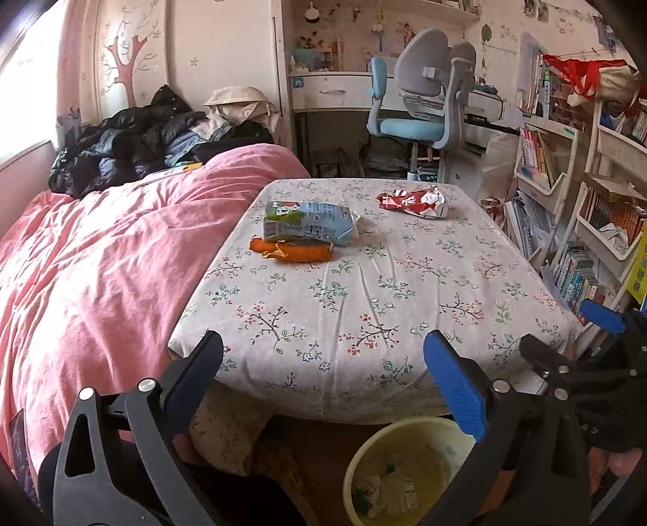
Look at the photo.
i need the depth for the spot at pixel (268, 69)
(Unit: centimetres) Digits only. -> 91.5
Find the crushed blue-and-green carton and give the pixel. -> (309, 223)
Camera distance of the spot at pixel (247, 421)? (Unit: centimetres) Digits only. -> 32.6
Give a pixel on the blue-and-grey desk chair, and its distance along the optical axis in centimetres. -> (420, 96), 77.0 cm
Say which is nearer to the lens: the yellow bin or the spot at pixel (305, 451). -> yellow bin
